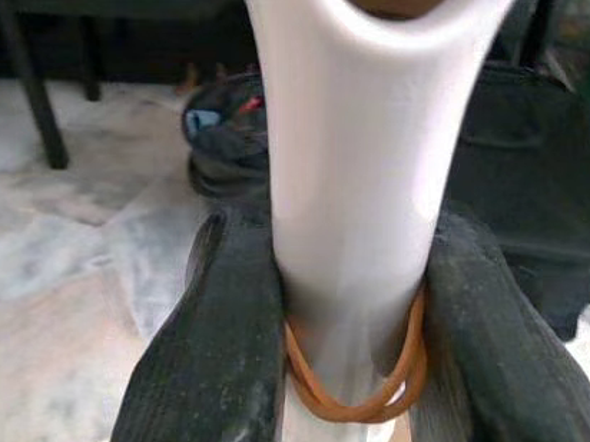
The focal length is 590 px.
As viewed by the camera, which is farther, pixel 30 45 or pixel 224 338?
pixel 30 45

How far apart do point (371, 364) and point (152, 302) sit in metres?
0.949

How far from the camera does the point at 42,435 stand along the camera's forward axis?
2.732 feet

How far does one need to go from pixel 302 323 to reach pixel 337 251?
0.046 ft

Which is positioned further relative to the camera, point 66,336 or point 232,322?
point 66,336

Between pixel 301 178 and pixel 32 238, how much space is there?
3.665 feet

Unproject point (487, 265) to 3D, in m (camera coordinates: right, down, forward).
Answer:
(0.024, 0.005, 0.072)

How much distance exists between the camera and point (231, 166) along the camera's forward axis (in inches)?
33.40

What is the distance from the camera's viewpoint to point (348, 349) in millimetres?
79

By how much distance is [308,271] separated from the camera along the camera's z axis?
0.241 ft

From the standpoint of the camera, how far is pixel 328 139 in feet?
0.200

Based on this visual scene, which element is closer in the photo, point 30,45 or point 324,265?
point 324,265

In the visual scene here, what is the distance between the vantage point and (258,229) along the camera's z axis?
80mm

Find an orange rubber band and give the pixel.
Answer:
[344,412]

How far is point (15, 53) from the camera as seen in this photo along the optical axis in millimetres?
1006

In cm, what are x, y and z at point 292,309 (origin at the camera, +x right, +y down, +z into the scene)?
(0.0, 1.2, 7.8)

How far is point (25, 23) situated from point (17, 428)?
2.119 feet

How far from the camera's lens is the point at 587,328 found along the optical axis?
38.67 inches
